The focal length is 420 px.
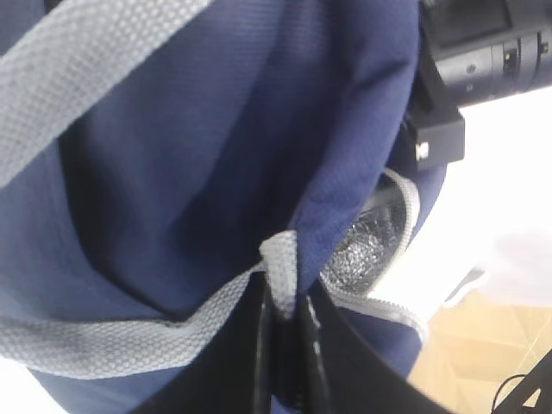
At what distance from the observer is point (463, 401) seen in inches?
52.94

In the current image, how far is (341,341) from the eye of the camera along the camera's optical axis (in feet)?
0.269

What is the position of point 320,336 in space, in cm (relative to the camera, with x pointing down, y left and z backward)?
(2.8, -0.9, -8.4)

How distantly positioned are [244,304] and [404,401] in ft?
0.139

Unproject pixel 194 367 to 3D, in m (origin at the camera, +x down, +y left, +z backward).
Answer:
(0.030, 0.014, -0.073)

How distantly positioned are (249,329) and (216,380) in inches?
0.71

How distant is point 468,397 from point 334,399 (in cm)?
155.5

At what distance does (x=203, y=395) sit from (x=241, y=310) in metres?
0.030

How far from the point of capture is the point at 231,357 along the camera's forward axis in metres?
0.076

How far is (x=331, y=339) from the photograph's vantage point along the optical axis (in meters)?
0.083

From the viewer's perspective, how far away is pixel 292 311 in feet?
0.331

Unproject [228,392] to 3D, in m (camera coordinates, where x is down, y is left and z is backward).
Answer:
(0.030, 0.007, -0.065)

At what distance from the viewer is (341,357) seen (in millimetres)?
77

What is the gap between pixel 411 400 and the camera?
63 mm

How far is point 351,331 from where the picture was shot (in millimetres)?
86

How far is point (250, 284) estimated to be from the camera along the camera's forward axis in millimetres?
107
